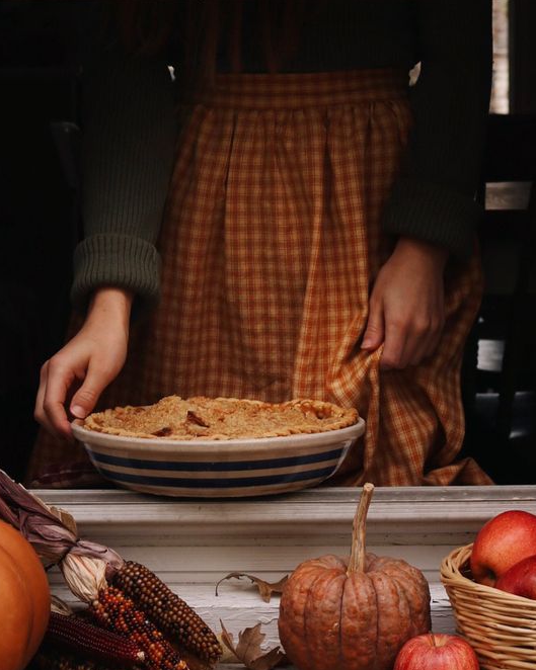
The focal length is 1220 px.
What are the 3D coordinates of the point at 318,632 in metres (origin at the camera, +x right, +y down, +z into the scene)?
(0.06, 0.36, 1.49)

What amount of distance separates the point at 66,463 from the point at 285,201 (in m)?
0.59

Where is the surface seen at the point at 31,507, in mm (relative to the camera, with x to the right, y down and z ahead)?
(-331, 242, 1708)

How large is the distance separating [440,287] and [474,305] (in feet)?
0.42

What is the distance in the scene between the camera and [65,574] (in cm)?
166

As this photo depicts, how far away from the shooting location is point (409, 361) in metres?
2.01

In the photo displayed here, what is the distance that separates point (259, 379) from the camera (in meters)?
2.13

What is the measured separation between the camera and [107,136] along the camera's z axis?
2.11 metres

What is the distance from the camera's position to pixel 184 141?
2160 millimetres

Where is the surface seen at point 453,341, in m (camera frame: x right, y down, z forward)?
(0.32, 0.01, 2.11)

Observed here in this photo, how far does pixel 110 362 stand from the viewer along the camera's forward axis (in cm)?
193

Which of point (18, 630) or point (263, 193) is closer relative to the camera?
point (18, 630)

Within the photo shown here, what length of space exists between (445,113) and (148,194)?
52 centimetres

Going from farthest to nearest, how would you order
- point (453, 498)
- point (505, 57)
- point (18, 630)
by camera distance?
point (505, 57)
point (453, 498)
point (18, 630)

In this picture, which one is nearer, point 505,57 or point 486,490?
point 486,490

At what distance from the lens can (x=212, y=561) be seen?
1847 millimetres

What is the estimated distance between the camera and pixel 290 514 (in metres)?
1.81

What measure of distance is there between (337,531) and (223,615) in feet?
0.69

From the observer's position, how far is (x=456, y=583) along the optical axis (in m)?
1.54

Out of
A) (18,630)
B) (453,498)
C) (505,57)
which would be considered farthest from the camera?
(505,57)

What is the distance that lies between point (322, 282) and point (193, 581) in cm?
55

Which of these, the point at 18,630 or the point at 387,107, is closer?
the point at 18,630

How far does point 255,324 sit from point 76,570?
62cm
